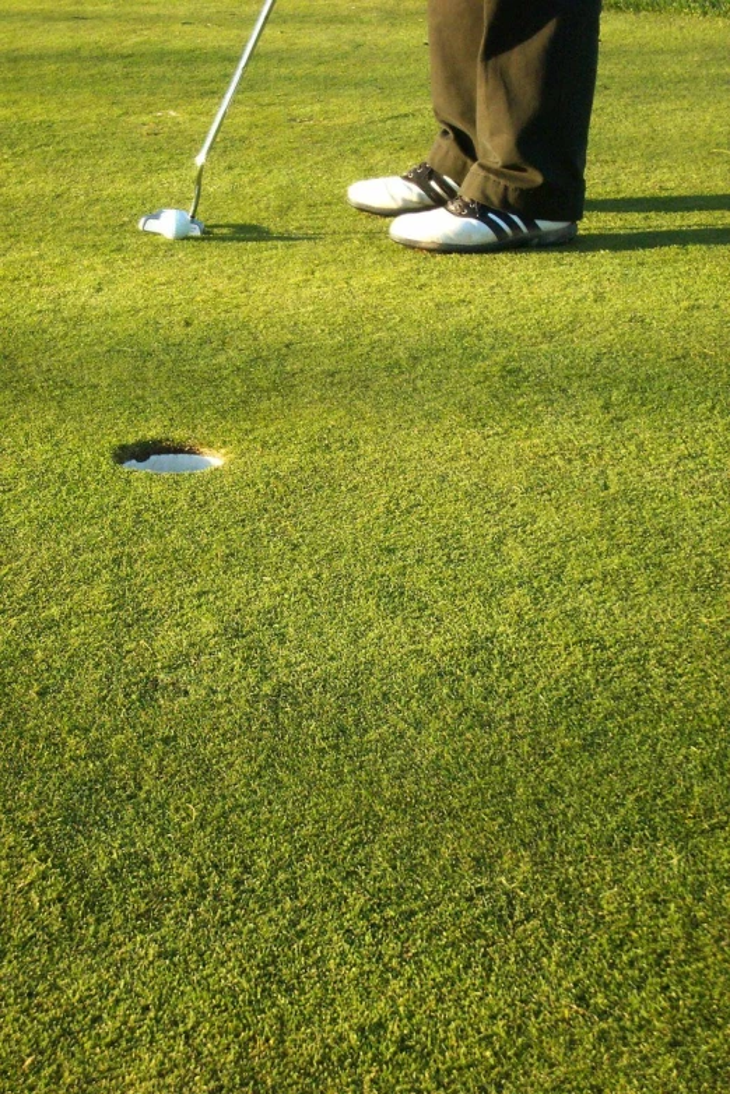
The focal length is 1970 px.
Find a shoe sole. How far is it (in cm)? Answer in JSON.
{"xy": [498, 243], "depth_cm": 275.0}
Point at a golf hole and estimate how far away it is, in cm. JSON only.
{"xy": [165, 457], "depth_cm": 215.3}
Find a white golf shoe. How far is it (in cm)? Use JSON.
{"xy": [477, 229], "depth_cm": 272.6}
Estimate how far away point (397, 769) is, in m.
1.758
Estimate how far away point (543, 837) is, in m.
1.707
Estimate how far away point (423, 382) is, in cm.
230.1
